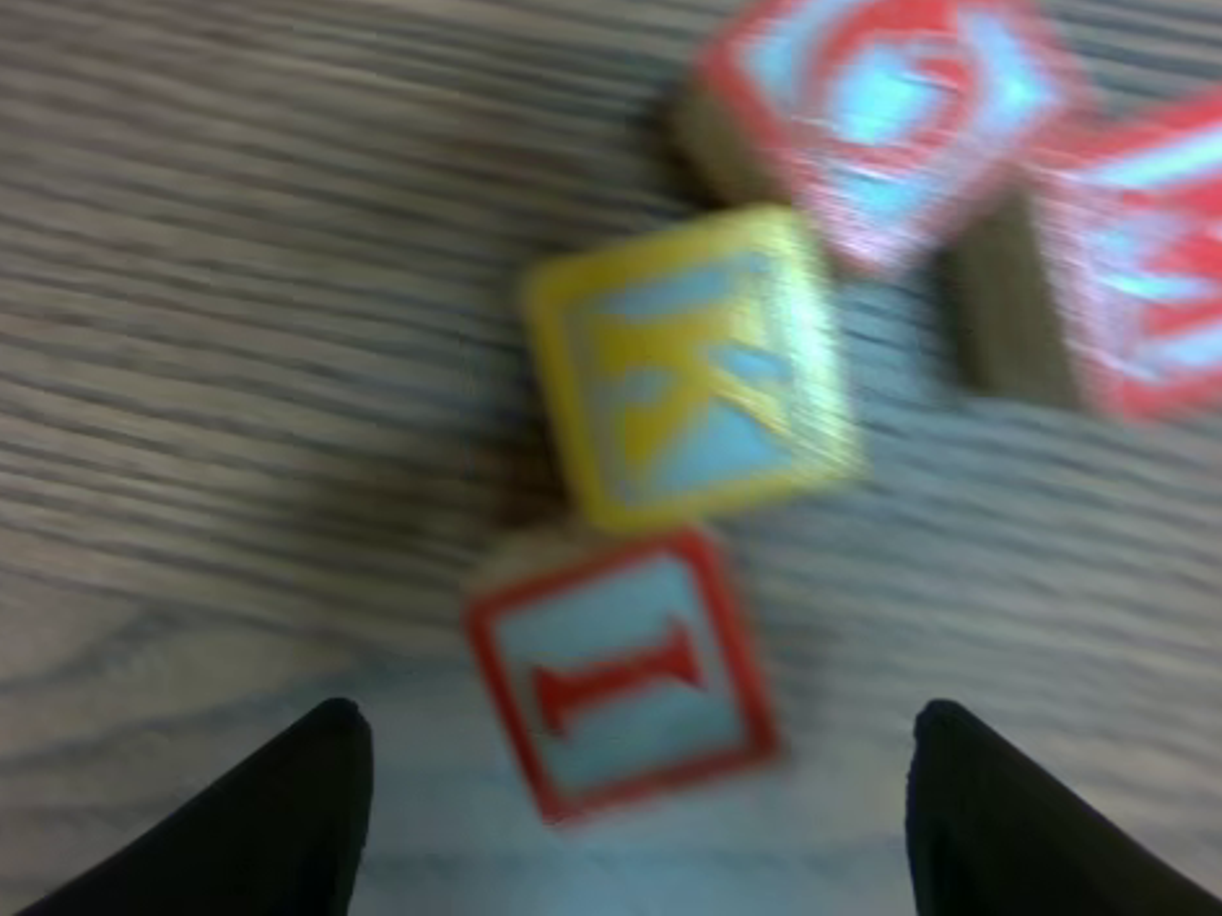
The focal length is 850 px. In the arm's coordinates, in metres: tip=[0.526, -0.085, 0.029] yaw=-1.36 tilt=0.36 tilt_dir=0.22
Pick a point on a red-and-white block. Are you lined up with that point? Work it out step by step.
Red-and-white block: at (611, 634)
Spot straight below the gripper: (619, 748)
Gap right in the image: about -0.001 m
Gap up in the image: about 0.014 m
Image right, in the arm's axes = (cos(yaw), sin(yaw)) = (cos(-1.36), sin(-1.36)) = (0.209, -0.978)
Image up, in the arm's axes = (-sin(yaw), cos(yaw)) = (0.978, 0.209)
Move = gap right * image right + gap up * image up = -0.001 * (0.209, -0.978) + 0.014 * (0.978, 0.209) = (0.013, 0.004) m
Target = tip + move = (0.526, -0.085) + (0.013, 0.004) = (0.539, -0.081) m
Length of the move = sqrt(0.013^2 + 0.004^2) = 0.014 m
Lined up (within 0.02 m)? 0.014 < 0.02, so yes
